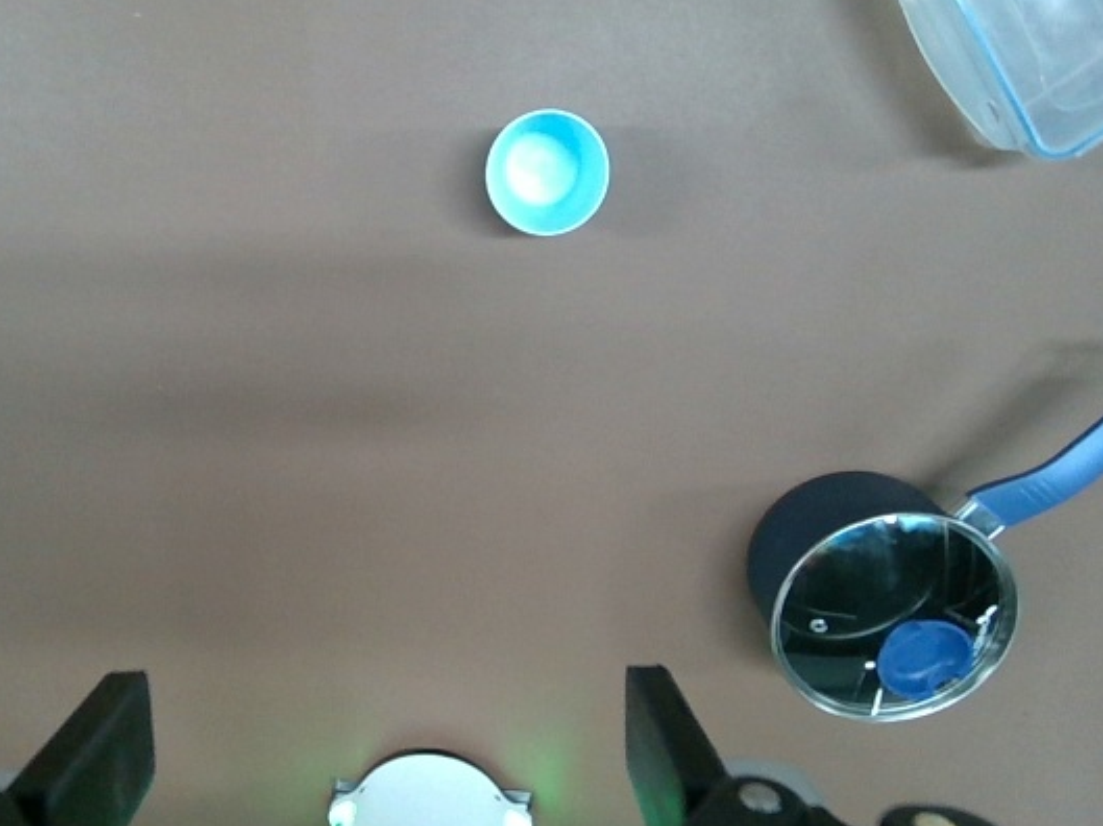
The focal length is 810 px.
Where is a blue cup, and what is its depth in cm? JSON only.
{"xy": [549, 167], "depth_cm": 55.6}
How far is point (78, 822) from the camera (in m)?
0.119
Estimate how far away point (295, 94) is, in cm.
57.4
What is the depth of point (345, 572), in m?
0.687
